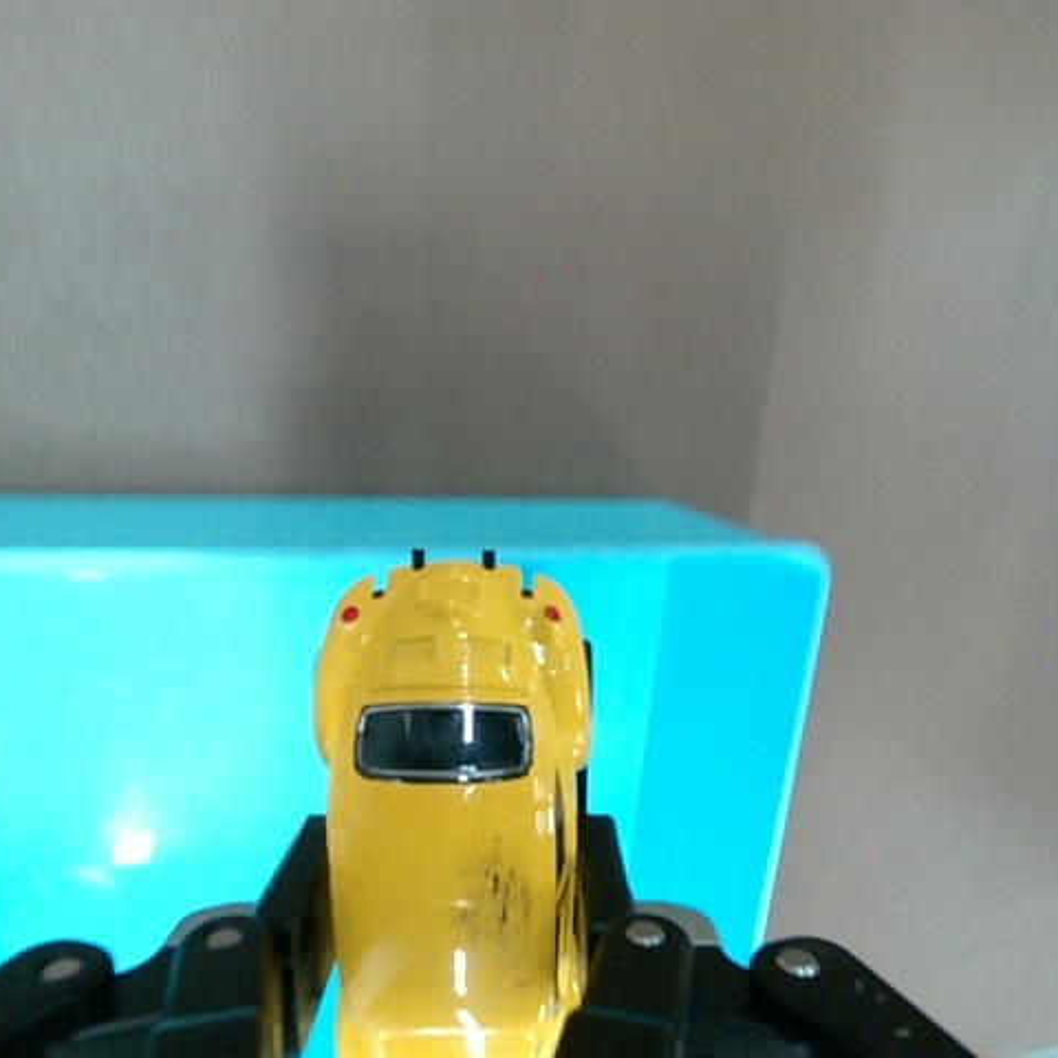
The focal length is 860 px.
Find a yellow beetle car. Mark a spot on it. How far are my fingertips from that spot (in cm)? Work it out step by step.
Where the fingertips would meet: at (455, 861), depth ~ 16.4 cm
Yellow beetle car: at (450, 666), depth ~ 13.3 cm
Ahead = object depth - fingertip depth = 13.3 - 16.4 = -3.1 cm
Right of the fingertips ~ 0.1 cm
Down from the fingertips ~ -4.2 cm
Total distance = sqrt(ahead**2 + right**2 + down**2) = sqrt((-3.1)**2 + 0.1**2 + (-4.2)**2) = 5.2 cm
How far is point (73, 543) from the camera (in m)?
0.22
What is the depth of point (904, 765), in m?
0.47
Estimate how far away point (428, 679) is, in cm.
13.1
